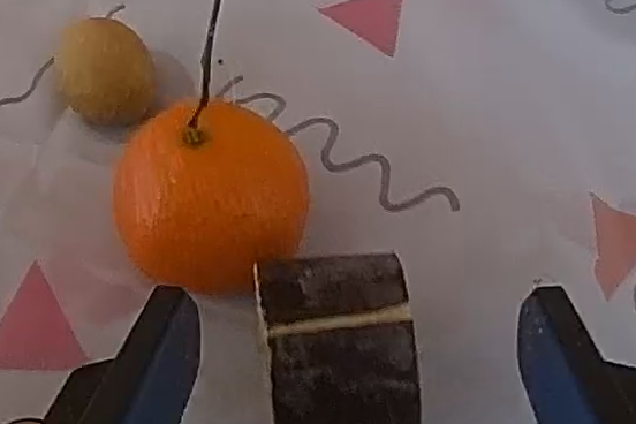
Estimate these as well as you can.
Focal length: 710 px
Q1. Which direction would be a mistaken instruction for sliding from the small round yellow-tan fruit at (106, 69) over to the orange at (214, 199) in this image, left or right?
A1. left

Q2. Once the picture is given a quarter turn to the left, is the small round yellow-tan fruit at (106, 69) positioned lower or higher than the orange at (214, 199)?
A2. lower

